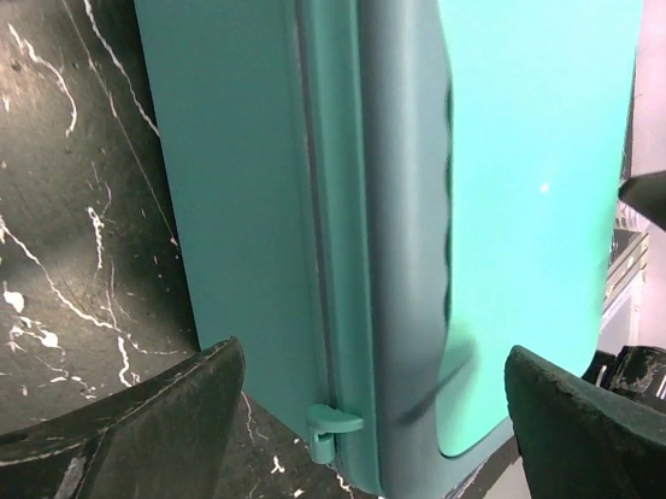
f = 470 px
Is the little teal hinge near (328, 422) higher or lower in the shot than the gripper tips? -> lower
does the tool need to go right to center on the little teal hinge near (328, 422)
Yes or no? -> no
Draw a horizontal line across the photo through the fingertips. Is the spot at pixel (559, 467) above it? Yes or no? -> no
